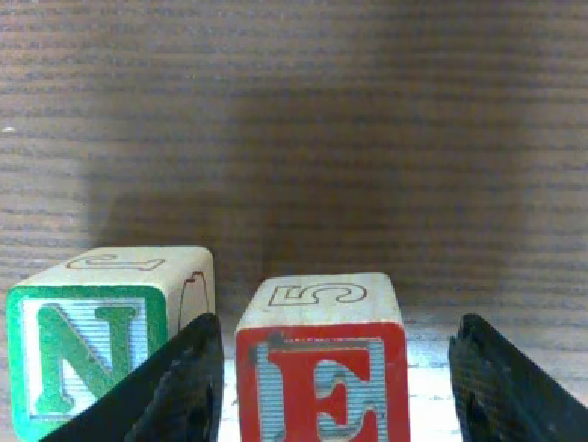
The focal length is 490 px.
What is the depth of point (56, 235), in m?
0.12
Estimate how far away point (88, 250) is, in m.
0.12
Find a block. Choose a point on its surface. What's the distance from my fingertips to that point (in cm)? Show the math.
Where the fingertips would meet: at (328, 344), depth ≈ 9.5 cm
Block: at (321, 338), depth ≈ 8.5 cm
Ahead = object depth - fingertip depth = 8.5 - 9.5 = -1.0 cm
Right of the fingertips ≈ -0.1 cm
Down from the fingertips ≈ -0.5 cm
Distance = √(ahead² + right² + down²) = √((-1.0)² + (-0.1)² + (-0.5)²) = 1.1 cm
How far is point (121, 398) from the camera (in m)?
0.06
